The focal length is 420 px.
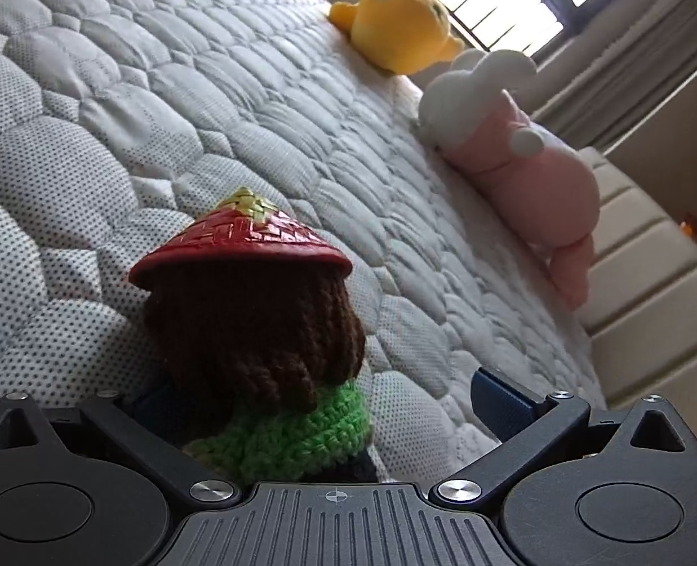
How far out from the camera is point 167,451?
0.073 m

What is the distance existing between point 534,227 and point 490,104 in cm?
22.8

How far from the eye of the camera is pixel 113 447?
0.242 ft

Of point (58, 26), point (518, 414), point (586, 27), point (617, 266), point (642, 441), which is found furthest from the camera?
point (586, 27)

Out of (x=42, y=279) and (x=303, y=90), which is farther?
(x=303, y=90)

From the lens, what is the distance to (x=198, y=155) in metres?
0.218

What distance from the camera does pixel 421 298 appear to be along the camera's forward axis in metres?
0.302

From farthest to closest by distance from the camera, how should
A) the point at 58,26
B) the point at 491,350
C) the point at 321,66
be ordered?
the point at 321,66, the point at 491,350, the point at 58,26

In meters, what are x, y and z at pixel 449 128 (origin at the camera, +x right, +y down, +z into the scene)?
(0.159, -0.240, 0.611)

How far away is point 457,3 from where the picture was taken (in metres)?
1.643

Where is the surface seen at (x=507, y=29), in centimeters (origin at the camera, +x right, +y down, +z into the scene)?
(79.7, -123.7, 168.6)

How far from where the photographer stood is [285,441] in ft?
0.343

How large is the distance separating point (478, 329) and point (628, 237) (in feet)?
2.343

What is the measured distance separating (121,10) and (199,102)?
0.404ft

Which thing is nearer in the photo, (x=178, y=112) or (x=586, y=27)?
(x=178, y=112)

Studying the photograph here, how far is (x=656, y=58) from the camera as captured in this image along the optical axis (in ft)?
4.695

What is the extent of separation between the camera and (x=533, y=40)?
1696mm

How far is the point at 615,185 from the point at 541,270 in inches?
19.97

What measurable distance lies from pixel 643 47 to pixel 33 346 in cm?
235.7

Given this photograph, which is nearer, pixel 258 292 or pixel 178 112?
pixel 258 292

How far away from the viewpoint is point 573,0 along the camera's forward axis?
4.939ft

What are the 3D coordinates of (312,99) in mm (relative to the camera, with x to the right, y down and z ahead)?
(-36, -187, 398)

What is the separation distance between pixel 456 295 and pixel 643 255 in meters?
0.668
